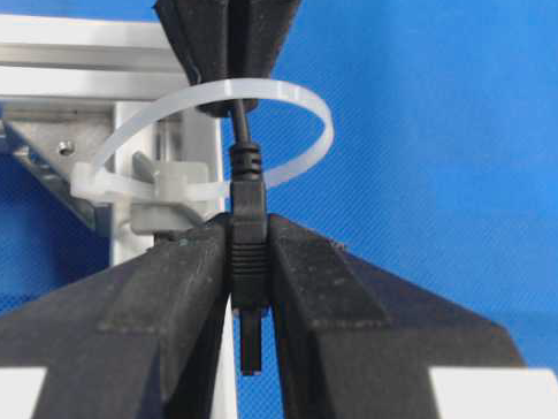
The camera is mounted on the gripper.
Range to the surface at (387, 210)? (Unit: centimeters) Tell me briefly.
Measured from the camera, the surface at (387, 210) is 23.6 cm away.
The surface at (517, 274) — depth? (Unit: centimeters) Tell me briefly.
The depth of the surface at (517, 274) is 23.4 cm.
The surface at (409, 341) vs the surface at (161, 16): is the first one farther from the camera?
no
